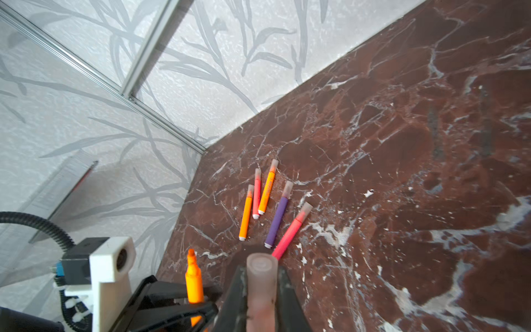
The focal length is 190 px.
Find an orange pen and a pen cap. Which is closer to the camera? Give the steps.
Orange pen: at (270, 180), depth ≈ 45.0 cm
Pen cap: at (288, 187), depth ≈ 39.8 cm
Compare the depths: 39.8 < 45.0
Closer to the camera: pen cap
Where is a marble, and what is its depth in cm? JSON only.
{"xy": [399, 142], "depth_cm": 29.2}
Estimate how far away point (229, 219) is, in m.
0.504
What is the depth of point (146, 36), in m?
0.560
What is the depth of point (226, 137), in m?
0.815
